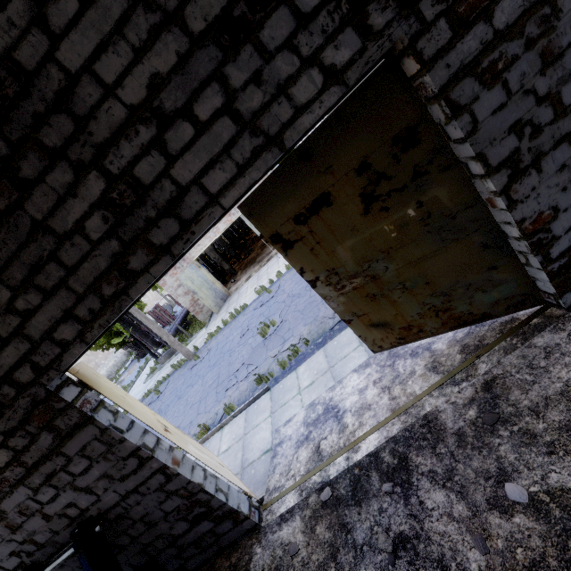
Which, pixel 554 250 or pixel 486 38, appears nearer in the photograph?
pixel 486 38

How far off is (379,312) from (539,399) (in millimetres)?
2317

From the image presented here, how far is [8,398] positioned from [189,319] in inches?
927

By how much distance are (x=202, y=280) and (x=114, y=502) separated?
18.0 m

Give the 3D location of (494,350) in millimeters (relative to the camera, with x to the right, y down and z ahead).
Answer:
(2986, 923, 4074)

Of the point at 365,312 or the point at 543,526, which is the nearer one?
the point at 543,526

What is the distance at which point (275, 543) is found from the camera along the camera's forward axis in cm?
430

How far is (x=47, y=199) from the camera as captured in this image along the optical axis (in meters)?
2.88

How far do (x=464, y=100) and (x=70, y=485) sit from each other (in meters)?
6.92

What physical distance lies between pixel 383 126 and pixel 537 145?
5.26 ft

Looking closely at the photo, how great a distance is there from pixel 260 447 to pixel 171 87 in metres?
7.06

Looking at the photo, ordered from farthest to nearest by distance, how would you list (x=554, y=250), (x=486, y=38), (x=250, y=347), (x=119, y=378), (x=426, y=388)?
(x=119, y=378), (x=250, y=347), (x=426, y=388), (x=554, y=250), (x=486, y=38)

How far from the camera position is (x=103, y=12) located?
243 cm

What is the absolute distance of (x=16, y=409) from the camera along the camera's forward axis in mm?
3645

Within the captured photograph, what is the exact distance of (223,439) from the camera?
8.23 m

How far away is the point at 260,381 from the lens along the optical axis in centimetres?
900

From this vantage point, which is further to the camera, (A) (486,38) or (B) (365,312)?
(B) (365,312)

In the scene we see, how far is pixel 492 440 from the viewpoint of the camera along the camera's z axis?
330cm

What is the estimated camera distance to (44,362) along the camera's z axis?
3.46 meters

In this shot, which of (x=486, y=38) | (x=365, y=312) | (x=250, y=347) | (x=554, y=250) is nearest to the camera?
(x=486, y=38)

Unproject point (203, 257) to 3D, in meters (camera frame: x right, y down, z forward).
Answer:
(-9.61, -3.31, 33.59)

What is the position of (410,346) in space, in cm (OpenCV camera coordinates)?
(245, 119, 558)

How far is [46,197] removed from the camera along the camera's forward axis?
287 cm
